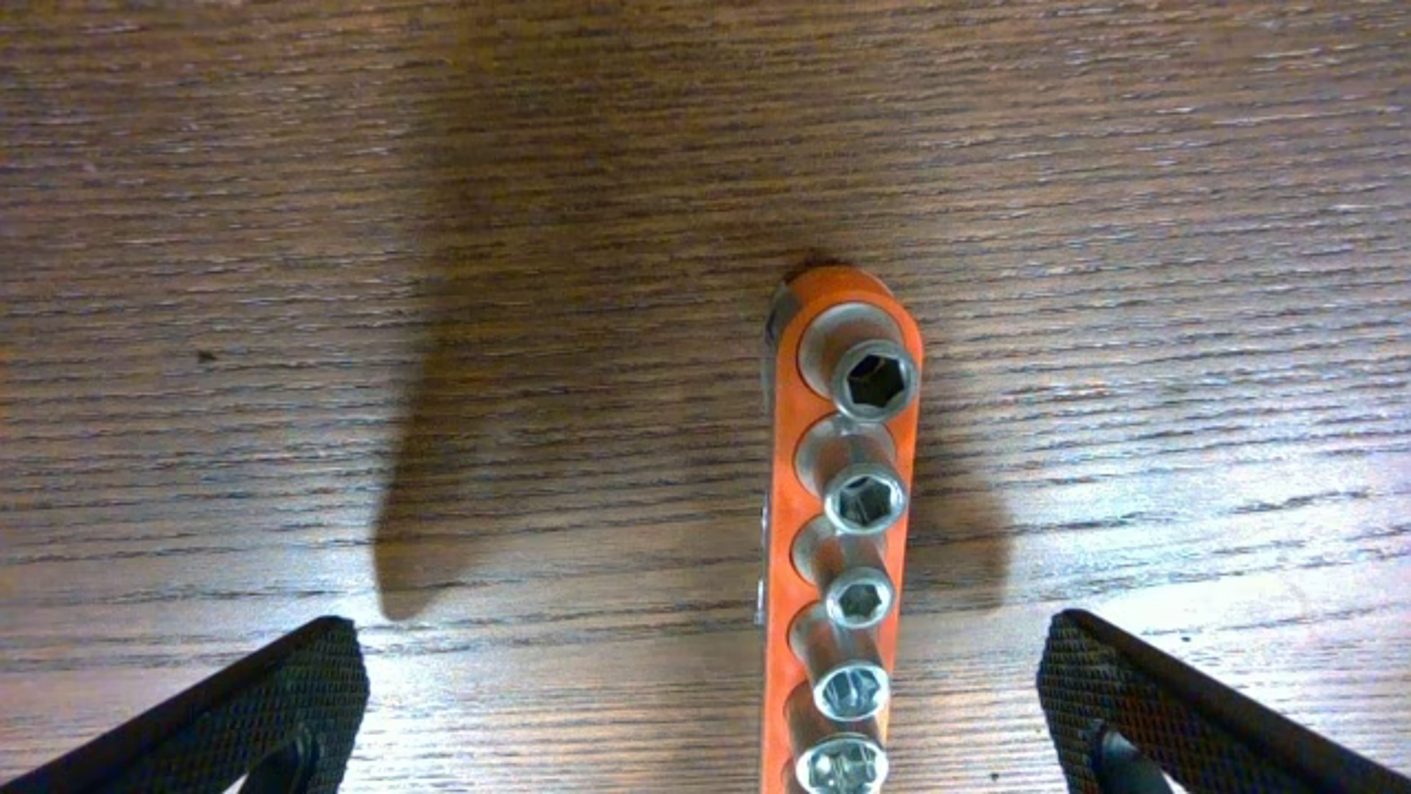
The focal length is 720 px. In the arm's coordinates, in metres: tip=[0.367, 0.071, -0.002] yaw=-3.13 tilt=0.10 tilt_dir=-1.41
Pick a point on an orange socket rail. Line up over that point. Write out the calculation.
Orange socket rail: pixel (841, 329)
Where the gripper would land: (702, 609)
Offset right in the picture ≈ 0.014 m
Offset up in the picture ≈ 0.047 m
Picture right, in the arm's axes = (cos(yaw), sin(yaw)) = (cos(-3.13), sin(-3.13)) = (-1.000, -0.012)
Picture up, in the arm's axes = (-sin(yaw), cos(yaw)) = (0.012, -1.000)
Move = offset right * picture right + offset up * picture up = 0.014 * (-1.000, -0.012) + 0.047 * (0.012, -1.000) = (-0.013, -0.047) m
Goal = tip + move = (0.367, 0.071) + (-0.013, -0.047) = (0.354, 0.024) m
Length of the move = sqrt((-0.013)^2 + (-0.047)^2) = 0.049 m
Lined up before the move (within 0.02 m)? 0.049 >= 0.02, so no
